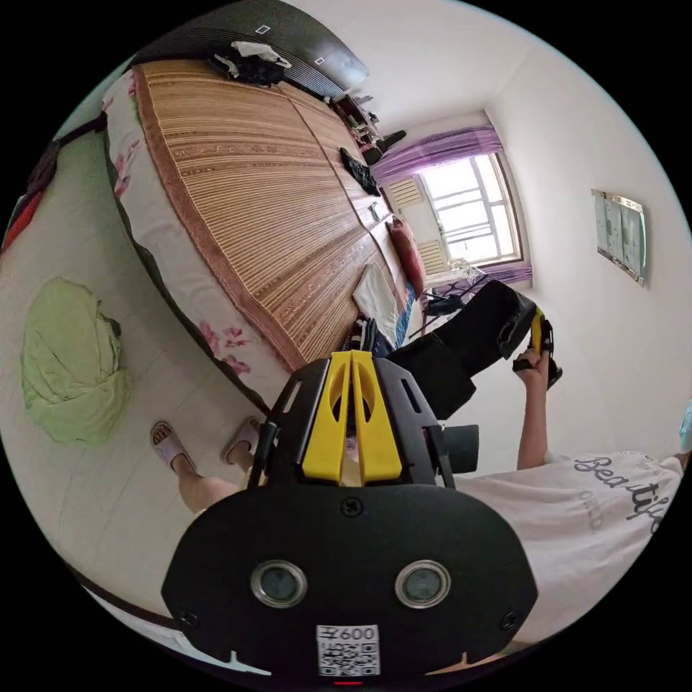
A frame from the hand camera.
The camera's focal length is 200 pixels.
Can you tell how far the point at (429, 512) is from the camera? Answer in cm. Round it. Just the number.
Answer: 4
Could you estimate how far the point at (388, 428) is from the camera? Answer in cm. Round it. Just the number.
Answer: 8
Give me the depth of the point at (313, 433). Answer in cm. Round it. Just the number.
Answer: 7
From the camera, how far is the point at (323, 423)? Answer in cm. Round it. Just the number.
Answer: 8
Order the point at (370, 462) and the point at (401, 517) by distance to the camera: which is closest?
Answer: point at (401, 517)
Work out how far the point at (281, 497) is from the camera's viewpoint. Answer in cm. Round it. Just the number.
Answer: 5
How far is the point at (281, 497) from the point at (388, 428)? Answer in cm. Round it. Just the number.
Answer: 5
Any idea how far the point at (323, 423) is from the point at (401, 517)? Answer in cm. Round it. Just the number.
Answer: 5
